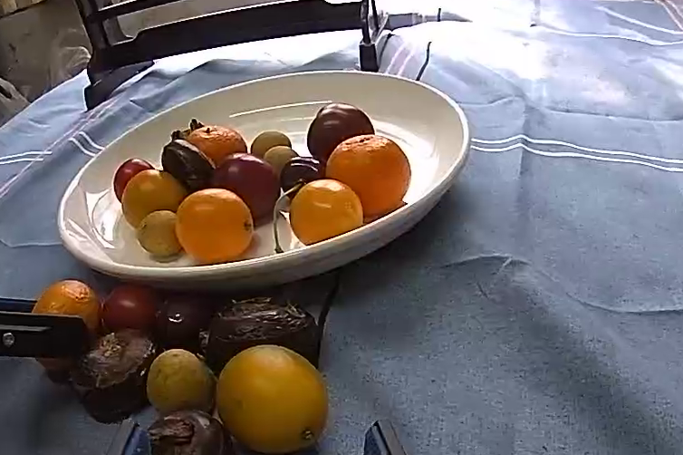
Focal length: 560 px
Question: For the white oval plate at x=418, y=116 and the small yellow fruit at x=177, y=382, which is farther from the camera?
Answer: white oval plate

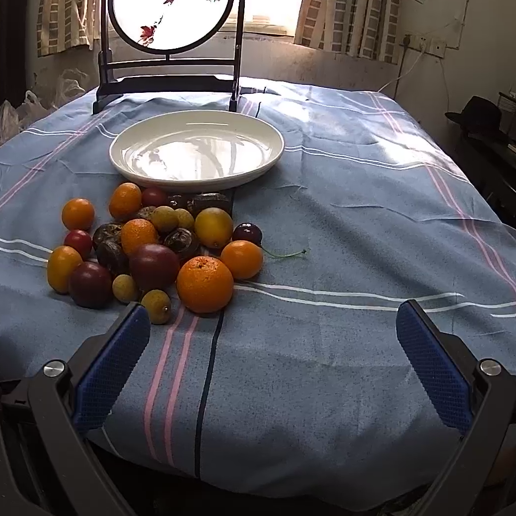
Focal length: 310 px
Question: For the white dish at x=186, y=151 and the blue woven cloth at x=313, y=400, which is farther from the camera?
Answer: white dish

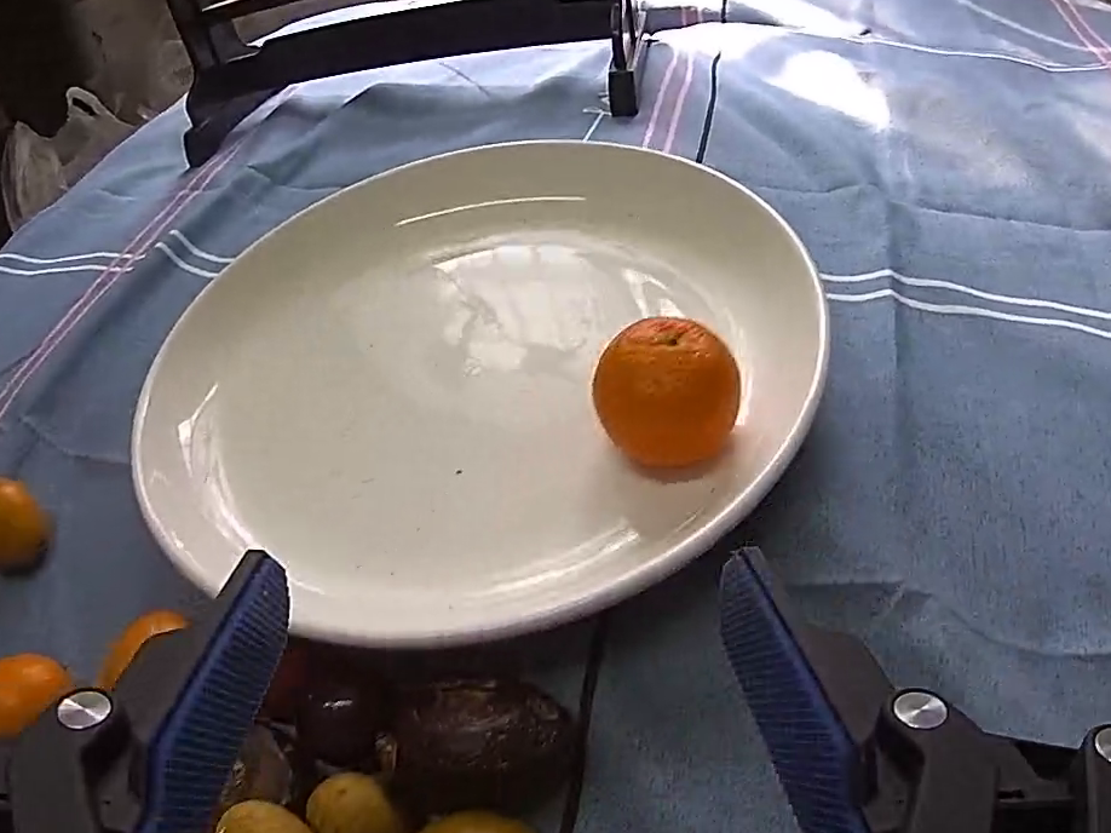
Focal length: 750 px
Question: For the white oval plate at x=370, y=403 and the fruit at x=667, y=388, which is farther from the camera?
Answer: white oval plate

